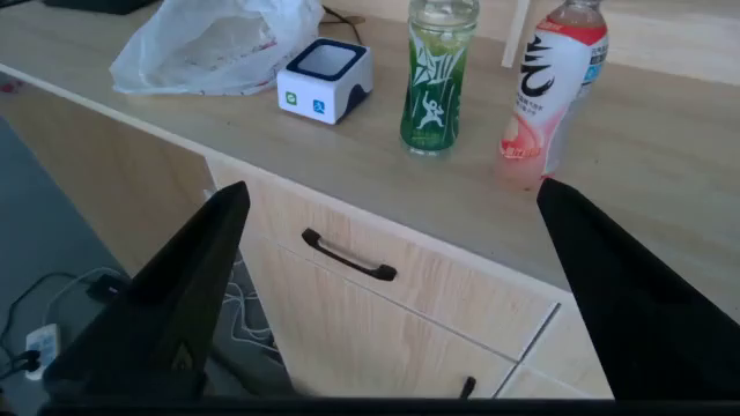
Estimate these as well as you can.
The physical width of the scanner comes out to 0.135 m.
